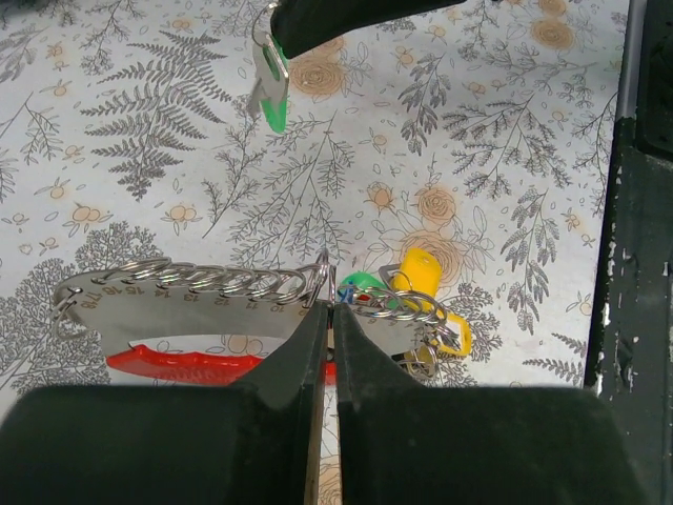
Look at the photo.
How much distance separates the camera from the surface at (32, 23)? About 31.8 cm from the camera.
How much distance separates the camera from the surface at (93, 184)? About 26.5 cm from the camera.
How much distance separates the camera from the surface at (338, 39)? About 33.8 cm from the camera.
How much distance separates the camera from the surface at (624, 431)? About 22.7 cm from the camera.
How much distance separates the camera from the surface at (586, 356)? About 24.4 cm from the camera.
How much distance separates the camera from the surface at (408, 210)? About 27.6 cm from the camera.
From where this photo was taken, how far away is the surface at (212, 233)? Roughly 25.8 cm from the viewpoint.
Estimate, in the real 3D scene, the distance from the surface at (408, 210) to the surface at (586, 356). About 14.0 cm, straight-line.
